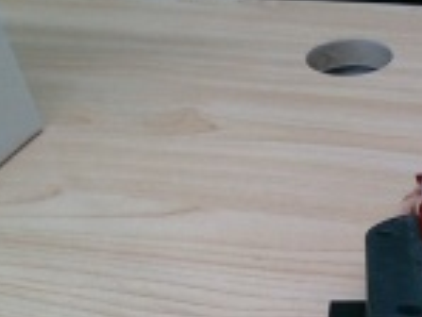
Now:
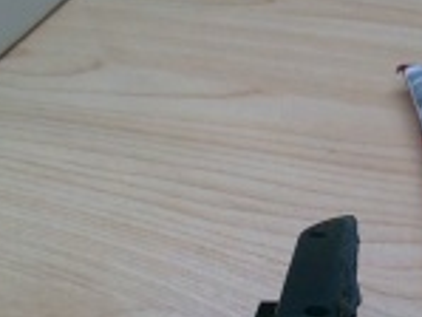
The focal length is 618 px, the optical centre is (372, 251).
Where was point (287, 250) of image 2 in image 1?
out of view
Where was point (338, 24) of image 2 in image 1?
[271, 145]
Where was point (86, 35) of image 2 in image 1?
[49, 166]
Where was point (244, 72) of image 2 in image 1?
[186, 192]
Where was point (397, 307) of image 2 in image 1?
out of view
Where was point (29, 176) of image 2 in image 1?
out of view
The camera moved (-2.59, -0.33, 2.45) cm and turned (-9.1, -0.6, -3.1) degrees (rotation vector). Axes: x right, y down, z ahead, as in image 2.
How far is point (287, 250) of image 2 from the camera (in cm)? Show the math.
In image 1: out of view, so can't triangulate
Depth by eye ≈ 17.5 cm
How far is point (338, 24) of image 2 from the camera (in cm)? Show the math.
In image 1: (271, 145)
Lens distortion: small
Corrected for the turn = (271, 145) rotated by (9.1, 0.6, 3.1) degrees = (282, 35)
Parallax in x = 282 − 338 = -56 px
Pixels from centre = 282 − 372 = -90 px
Depth = (focal length × move right − pixels from centre × move ahead) / parallax = (618 × (-2.59) − (-90) × 2.45) / (-56) = (-1600.62 − (-220.5)) / (-56) = -1380.12 / (-56) = 24.6 cm
